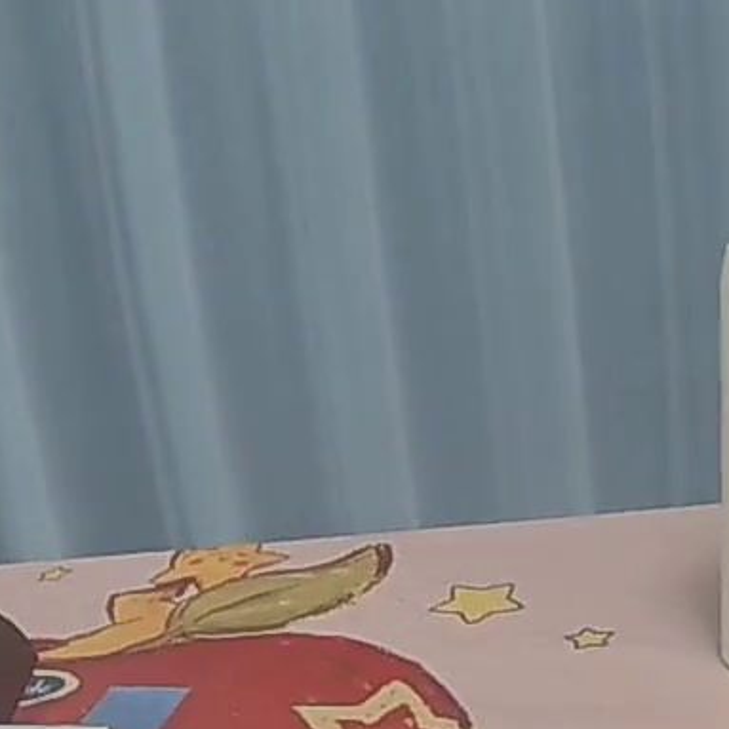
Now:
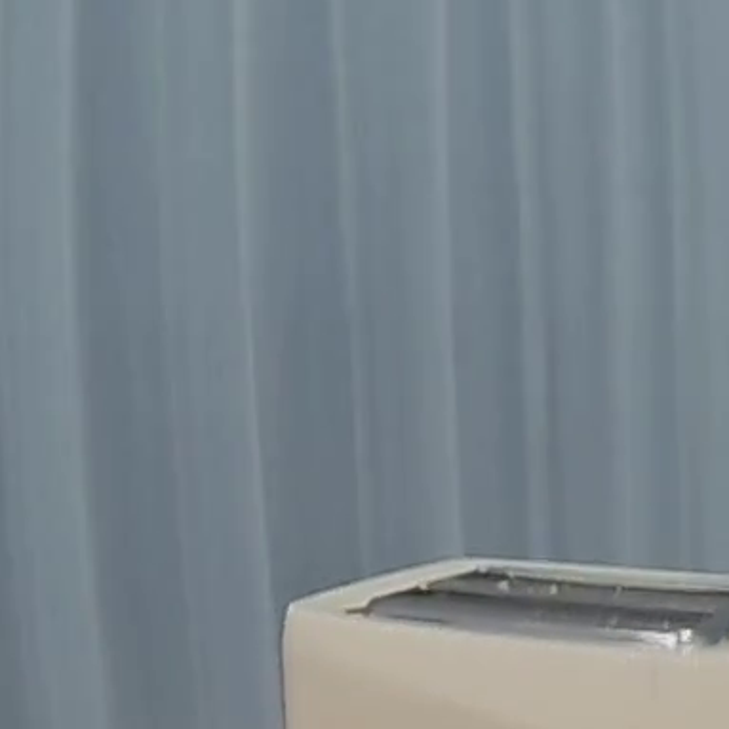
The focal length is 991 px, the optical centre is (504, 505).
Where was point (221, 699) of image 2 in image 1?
[524, 424]
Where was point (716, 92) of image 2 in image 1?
out of view
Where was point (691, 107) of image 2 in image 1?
out of view
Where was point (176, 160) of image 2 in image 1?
out of view
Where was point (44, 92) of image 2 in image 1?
out of view
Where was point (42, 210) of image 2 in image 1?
out of view
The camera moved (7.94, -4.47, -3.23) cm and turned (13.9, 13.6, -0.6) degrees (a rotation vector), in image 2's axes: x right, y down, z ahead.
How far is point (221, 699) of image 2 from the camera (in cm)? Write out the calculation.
Match in image 1: (524, 424)
Lens distortion: too large to triangulate
Estimated depth ≈ 101.8 cm
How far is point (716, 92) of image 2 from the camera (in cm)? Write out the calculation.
Match in image 1: out of view, so can't triangulate
Estimated depth ≈ 105.7 cm
